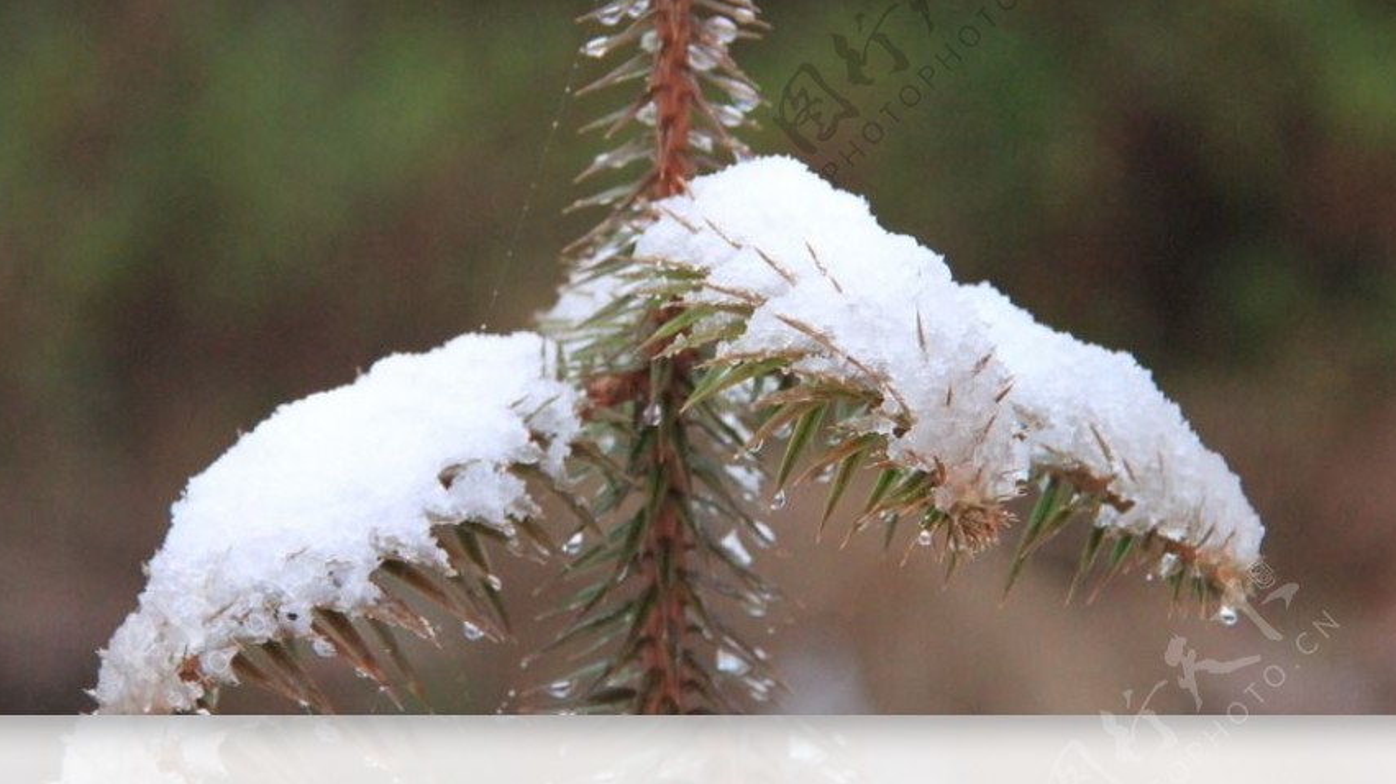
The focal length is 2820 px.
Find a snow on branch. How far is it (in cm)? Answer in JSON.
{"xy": [944, 376], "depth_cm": 52.9}
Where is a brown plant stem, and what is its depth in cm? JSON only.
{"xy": [670, 371], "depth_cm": 56.2}
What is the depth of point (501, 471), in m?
0.553
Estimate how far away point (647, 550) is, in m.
0.573
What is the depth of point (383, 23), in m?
0.748
